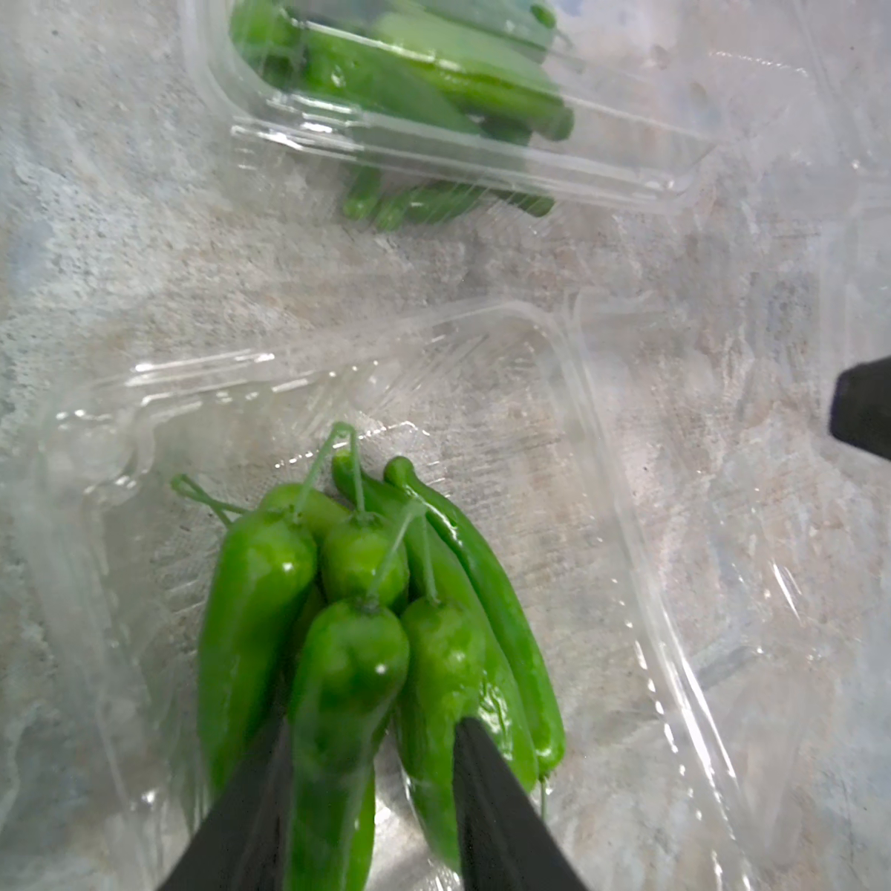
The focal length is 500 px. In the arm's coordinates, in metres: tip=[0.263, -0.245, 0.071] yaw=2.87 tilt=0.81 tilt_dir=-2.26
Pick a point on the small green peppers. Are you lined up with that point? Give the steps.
Small green peppers: at (344, 664)
Where the gripper would land if it went straight down: (360, 727)
Offset right in the image ≈ -0.004 m
Offset up in the image ≈ 0.012 m
Image right, in the arm's axes = (cos(yaw), sin(yaw)) = (cos(2.87), sin(2.87)) = (-0.963, 0.268)
Image up, in the arm's axes = (-sin(yaw), cos(yaw)) = (-0.268, -0.963)
Move = offset right * image right + offset up * image up = -0.004 * (-0.963, 0.268) + 0.012 * (-0.268, -0.963) = (0.001, -0.013) m
Target = tip + move = (0.263, -0.245) + (0.001, -0.013) = (0.264, -0.258) m
Length of the move = sqrt(0.001^2 + (-0.013)^2) = 0.013 m
Lined up (within 0.02 m)? 0.013 < 0.02, so yes
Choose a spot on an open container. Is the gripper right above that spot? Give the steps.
Open container: at (636, 494)
Where the gripper would land if it went straight down: (360, 727)
Offset right in the image ≈ 0.148 m
Offset up in the image ≈ 0.063 m
Image right, in the arm's axes = (cos(yaw), sin(yaw)) = (cos(2.87), sin(2.87)) = (-0.963, 0.268)
Image up, in the arm's axes = (-sin(yaw), cos(yaw)) = (-0.268, -0.963)
Move = offset right * image right + offset up * image up = 0.148 * (-0.963, 0.268) + 0.063 * (-0.268, -0.963) = (-0.159, -0.021) m
Target = tip + move = (0.263, -0.245) + (-0.159, -0.021) = (0.104, -0.266) m
Length of the move = sqrt((-0.159)^2 + (-0.021)^2) = 0.160 m
Lined up (within 0.02 m)? 0.160 >= 0.02, so no
